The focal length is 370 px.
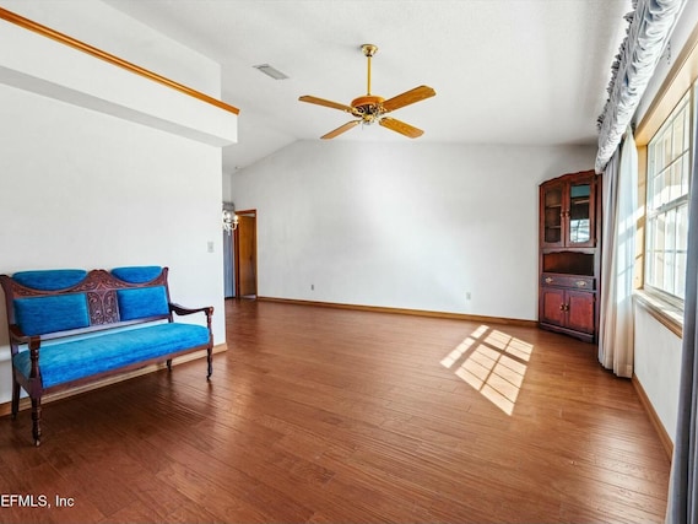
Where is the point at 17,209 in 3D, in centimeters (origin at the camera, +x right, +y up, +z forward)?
(-248, 39, 262)

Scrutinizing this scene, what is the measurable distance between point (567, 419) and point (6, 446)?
11.8 ft

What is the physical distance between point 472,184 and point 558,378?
11.3 feet

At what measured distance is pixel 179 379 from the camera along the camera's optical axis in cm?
328

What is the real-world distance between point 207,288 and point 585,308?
14.9ft

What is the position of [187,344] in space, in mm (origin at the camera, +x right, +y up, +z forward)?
(-1374, -695, 3031)

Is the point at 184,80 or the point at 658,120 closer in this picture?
the point at 658,120

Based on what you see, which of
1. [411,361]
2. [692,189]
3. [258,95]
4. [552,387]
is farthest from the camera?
[258,95]

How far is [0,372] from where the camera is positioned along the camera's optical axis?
2.54 metres

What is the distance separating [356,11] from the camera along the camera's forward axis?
108 inches

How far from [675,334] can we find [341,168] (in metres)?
5.89

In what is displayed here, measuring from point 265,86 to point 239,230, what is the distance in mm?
4977

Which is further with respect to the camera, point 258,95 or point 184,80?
point 258,95

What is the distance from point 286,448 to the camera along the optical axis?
2134mm

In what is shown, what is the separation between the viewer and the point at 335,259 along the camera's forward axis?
7.39 metres

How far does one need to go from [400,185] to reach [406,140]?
2.54 ft

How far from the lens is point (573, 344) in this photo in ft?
14.8

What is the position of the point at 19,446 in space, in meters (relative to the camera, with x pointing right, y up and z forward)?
(-2.01, -1.12, 2.14)

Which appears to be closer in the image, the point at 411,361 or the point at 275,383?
the point at 275,383

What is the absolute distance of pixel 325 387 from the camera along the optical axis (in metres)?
3.10

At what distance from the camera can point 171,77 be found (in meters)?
3.50

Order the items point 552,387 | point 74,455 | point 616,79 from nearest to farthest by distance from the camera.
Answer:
point 74,455
point 616,79
point 552,387

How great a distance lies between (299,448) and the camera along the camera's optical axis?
2.14 metres
